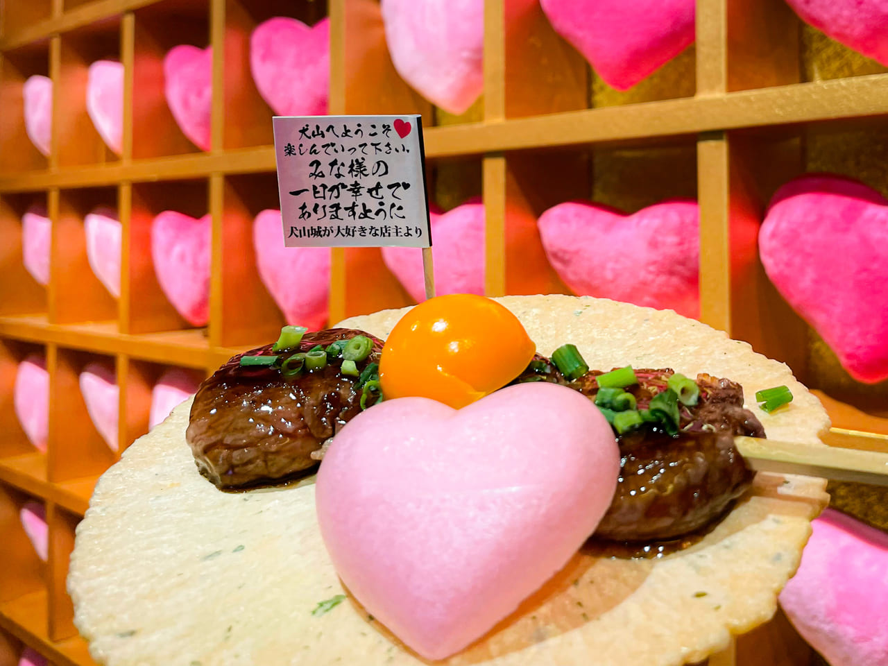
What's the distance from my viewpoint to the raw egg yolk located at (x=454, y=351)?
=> 152 mm
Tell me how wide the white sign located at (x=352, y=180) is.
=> 29 mm
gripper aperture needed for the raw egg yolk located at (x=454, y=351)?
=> 25 mm
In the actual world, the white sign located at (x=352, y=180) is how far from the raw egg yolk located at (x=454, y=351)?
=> 44 mm
